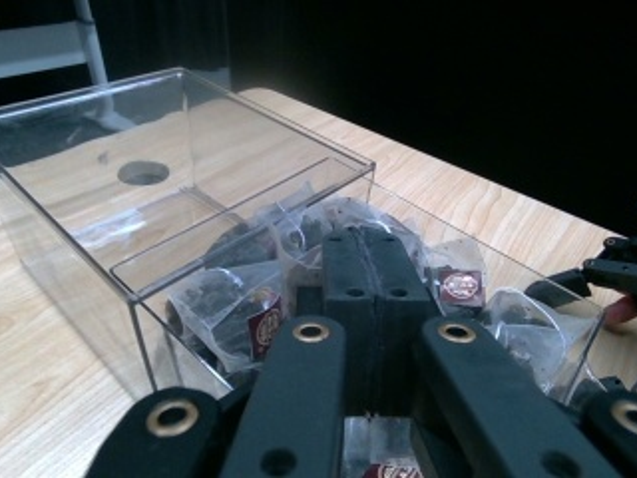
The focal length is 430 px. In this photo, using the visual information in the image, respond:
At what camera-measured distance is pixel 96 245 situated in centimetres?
32.8

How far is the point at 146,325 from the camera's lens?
165 mm

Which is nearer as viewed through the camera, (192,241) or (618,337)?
(192,241)

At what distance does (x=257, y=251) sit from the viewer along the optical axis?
189 millimetres

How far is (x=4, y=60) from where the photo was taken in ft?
4.615

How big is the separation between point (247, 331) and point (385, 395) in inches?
3.50

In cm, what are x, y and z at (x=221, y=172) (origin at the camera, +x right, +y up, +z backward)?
(-8.0, 5.5, -35.8)

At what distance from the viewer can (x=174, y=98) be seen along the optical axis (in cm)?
33.8

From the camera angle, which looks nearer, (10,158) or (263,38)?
(10,158)

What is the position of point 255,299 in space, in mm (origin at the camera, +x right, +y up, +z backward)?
(-24, -23, -164)

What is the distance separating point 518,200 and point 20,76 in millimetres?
1971

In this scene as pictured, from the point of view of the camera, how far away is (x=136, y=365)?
194mm

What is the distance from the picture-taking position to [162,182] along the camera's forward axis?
14.78 inches

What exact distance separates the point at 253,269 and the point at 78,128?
0.204 metres

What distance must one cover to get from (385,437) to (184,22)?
2.247 metres

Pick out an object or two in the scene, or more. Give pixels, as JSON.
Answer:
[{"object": "clear lid", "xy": [120, 140]}]

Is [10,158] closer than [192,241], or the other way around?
[192,241]

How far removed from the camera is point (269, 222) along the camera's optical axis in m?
0.203
